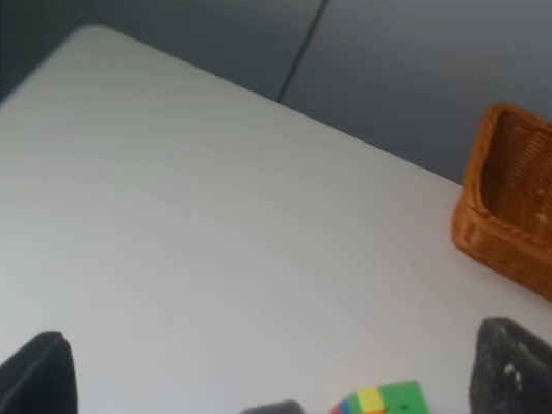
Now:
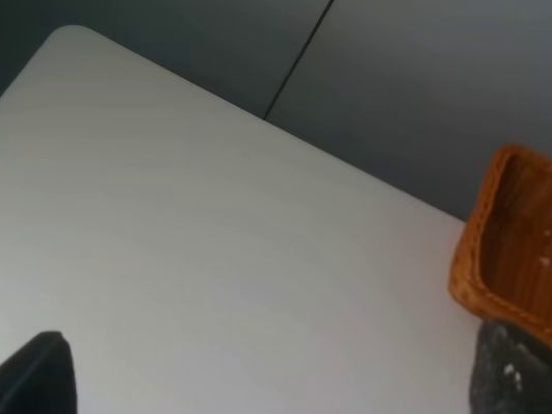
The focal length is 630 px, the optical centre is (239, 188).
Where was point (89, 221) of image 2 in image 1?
[139, 193]
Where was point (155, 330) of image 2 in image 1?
[210, 285]
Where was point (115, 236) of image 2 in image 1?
[164, 206]
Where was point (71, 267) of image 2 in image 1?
[126, 232]
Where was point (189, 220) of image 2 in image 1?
[231, 192]
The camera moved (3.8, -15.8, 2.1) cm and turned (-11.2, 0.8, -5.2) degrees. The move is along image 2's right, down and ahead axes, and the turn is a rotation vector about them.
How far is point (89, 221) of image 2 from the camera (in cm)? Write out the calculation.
Same point in image 1: (139, 193)
Lens distortion: small
Corrected for the turn = (139, 193) rotated by (11.2, -0.8, 5.2) degrees = (134, 59)
Parallax in y = 59 - 221 = -162 px
Pixels from centre = 59 - 188 = -129 px
Depth = (focal length * move down - pixels from centre * move ahead) / parallax = (630 * (-15.8) - (-129) * 2.1) / (-162) = (-9954 - (-270.9)) / (-162) = -9683.1 / (-162) = 59.8 cm
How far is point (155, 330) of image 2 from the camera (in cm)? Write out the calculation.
Same point in image 1: (210, 285)
Lens distortion: small
Corrected for the turn = (210, 285) rotated by (11.2, -0.8, 5.2) degrees = (198, 158)
Parallax in y = 158 - 330 = -172 px
Pixels from centre = 158 - 188 = -30 px
Depth = (focal length * move down - pixels from centre * move ahead) / parallax = (630 * (-15.8) - (-30) * 2.1) / (-172) = (-9954 - (-63)) / (-172) = -9891 / (-172) = 57.5 cm
